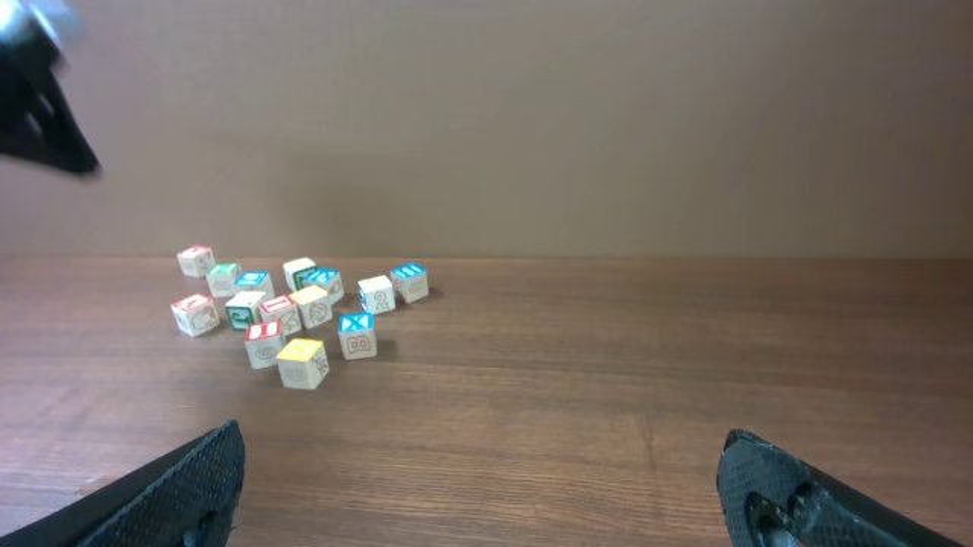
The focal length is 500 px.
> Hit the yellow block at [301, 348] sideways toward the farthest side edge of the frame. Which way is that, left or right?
Right.
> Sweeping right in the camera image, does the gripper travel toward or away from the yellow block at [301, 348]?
Away from.
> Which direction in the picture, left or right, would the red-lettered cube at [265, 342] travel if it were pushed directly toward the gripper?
Right.
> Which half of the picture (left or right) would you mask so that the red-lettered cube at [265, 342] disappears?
Left.
